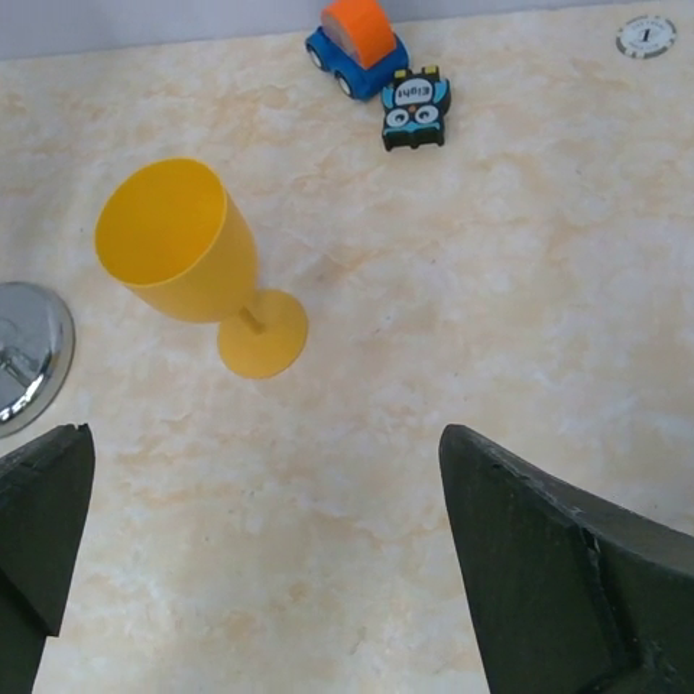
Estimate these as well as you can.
Operator: Would the horizontal pixel coordinate of the centre be larger than that of the yellow goblet?
Robot: Yes.
Operator: If this photo were rotated a quarter turn clockwise, would the yellow disc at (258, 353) end up below or above the toy car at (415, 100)?
Robot: Above.
Operator: If you traced a finger across the picture starting from its left side, would it hit the toy car after the yellow goblet?
Robot: Yes.
